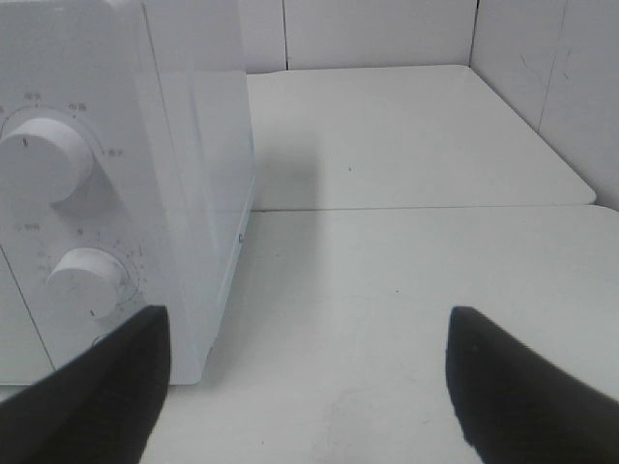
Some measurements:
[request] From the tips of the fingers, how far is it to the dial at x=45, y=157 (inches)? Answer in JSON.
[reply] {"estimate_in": 6}
